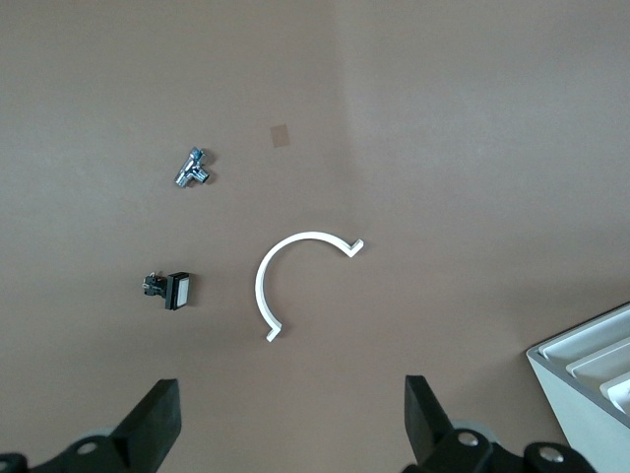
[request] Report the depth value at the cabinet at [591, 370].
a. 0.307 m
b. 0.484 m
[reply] b
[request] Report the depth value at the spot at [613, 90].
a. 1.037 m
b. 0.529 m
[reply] b
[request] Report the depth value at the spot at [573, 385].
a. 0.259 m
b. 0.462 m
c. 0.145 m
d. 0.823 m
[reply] b
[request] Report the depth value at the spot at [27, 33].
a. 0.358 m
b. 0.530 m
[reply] b
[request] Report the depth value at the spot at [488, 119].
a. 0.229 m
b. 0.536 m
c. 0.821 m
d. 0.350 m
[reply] b
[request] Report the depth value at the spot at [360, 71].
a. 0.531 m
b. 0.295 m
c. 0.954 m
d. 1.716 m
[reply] a
